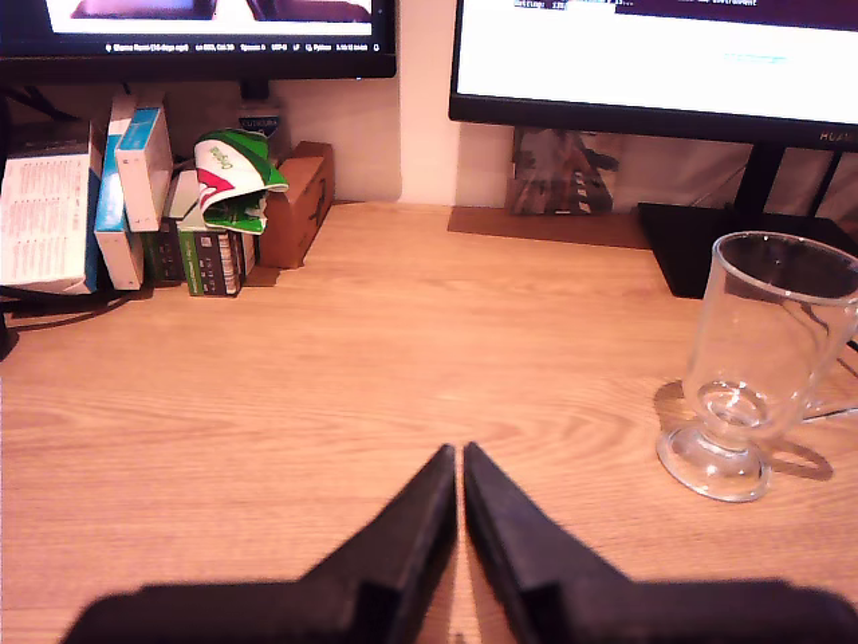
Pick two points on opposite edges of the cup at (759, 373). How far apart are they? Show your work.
Actual size: about 12.6 cm
Endpoints: (724, 500), (798, 238)
Apparent size = sqrt((798 - 724)^2 + (500 - 238)^2) = 272 px
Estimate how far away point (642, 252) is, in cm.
52.9
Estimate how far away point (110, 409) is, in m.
0.316
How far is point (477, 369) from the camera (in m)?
0.367
